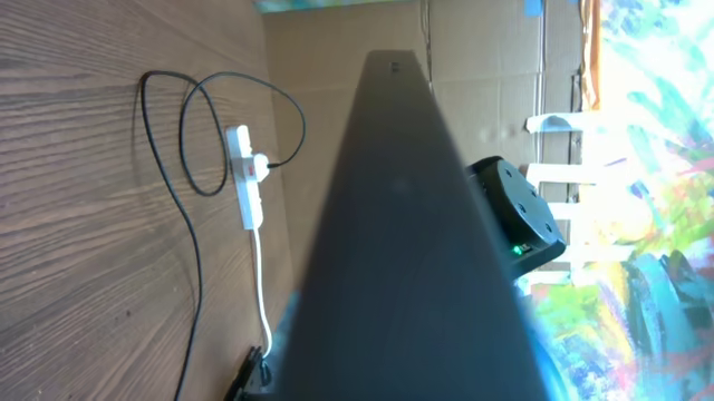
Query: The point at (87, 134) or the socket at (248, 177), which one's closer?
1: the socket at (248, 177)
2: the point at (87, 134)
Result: 2
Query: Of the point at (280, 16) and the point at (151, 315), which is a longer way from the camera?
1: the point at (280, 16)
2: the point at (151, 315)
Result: 1
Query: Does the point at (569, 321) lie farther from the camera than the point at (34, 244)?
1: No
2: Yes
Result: 2
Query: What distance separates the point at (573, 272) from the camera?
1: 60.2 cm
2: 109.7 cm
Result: 2
